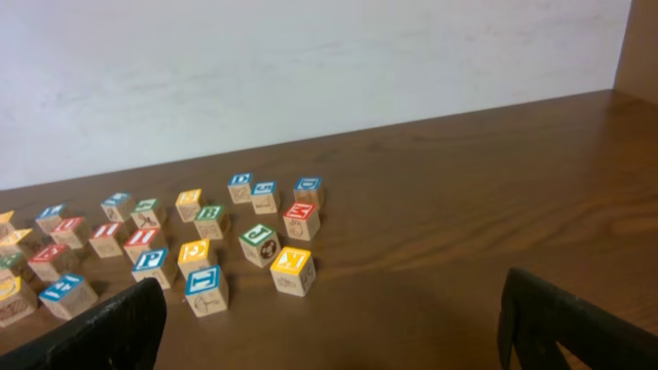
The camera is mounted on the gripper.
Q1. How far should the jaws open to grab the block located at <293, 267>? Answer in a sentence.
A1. The true width of the block located at <293, 267> is 4.3 cm.

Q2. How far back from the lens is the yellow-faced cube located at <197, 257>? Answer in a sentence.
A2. The yellow-faced cube located at <197, 257> appears at a camera distance of 33.2 cm.

